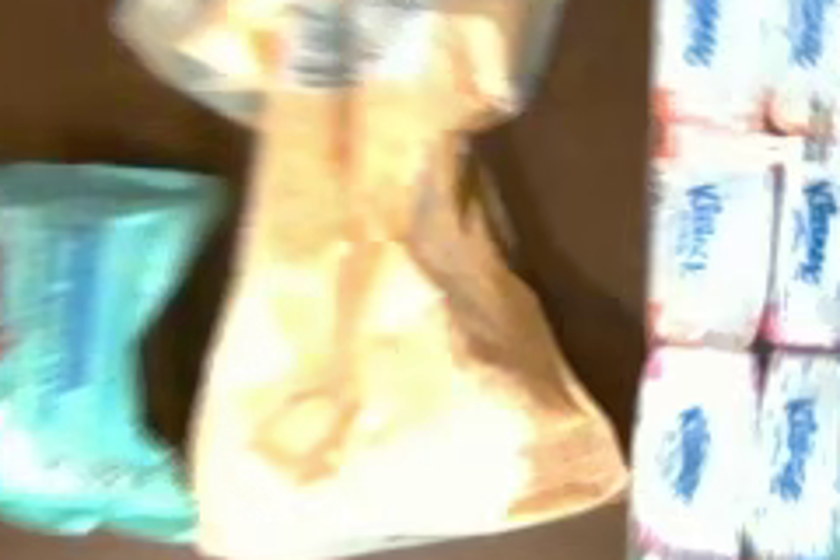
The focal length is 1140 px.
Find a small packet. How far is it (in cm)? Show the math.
Pixel: (78, 341)
Endpoints: (57, 534), (87, 164)
Span in the image = sqrt((87 - 57)^2 + (534 - 164)^2) = 371 px
Actual span ≈ 11.5 cm
Distance from the camera = focal length * actual span / span in the image = 1140 * 11.5 / 371 = 35.3 cm
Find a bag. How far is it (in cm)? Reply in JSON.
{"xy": [372, 257], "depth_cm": 33.5}
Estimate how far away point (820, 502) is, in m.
0.28
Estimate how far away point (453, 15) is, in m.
0.34
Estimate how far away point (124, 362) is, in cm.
34.2
